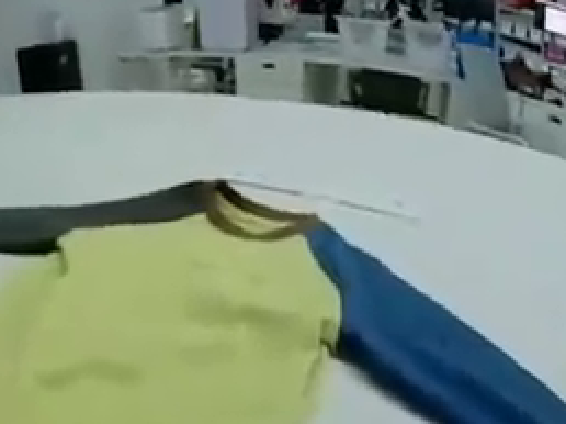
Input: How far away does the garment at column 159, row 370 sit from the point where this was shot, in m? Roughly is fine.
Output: 0.30 m.
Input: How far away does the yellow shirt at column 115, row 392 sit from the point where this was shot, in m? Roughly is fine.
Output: 0.27 m.
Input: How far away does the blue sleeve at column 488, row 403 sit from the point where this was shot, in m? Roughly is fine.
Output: 0.29 m.
